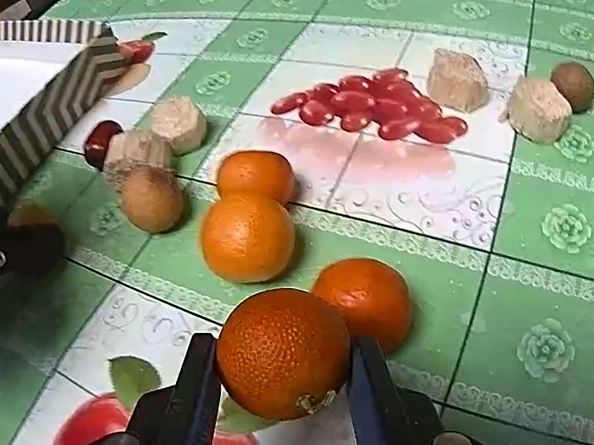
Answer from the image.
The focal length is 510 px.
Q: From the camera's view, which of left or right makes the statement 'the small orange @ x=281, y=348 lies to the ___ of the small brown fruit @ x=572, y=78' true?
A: left
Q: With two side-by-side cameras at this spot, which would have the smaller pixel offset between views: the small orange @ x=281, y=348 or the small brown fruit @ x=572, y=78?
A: the small brown fruit
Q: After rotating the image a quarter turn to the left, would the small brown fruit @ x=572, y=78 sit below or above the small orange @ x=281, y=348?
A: above
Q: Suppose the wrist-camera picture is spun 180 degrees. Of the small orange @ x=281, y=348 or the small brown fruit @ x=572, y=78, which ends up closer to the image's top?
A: the small orange
